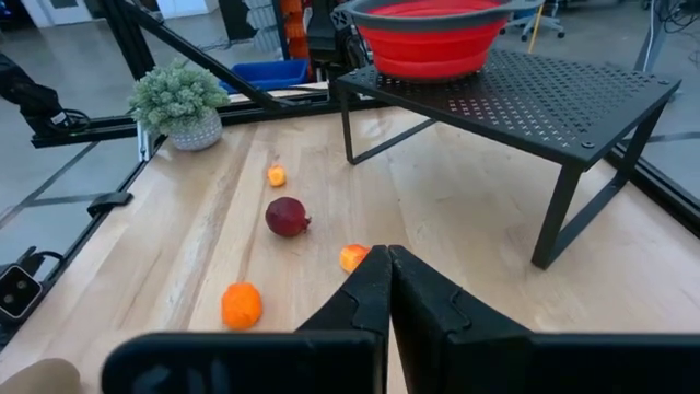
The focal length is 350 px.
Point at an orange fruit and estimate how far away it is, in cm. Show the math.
Pixel: (353, 253)
Opposite edges: (341, 265), (361, 245)
Span in the image = sqrt((361 - 341)^2 + (265 - 245)^2) = 28 px
Actual span ≈ 3.0 cm
Depth = focal length * actual span / span in the image = 350 * 3.0 / 28 = 37.5 cm
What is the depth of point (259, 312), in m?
0.34
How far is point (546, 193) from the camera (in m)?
0.46
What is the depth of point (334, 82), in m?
0.69
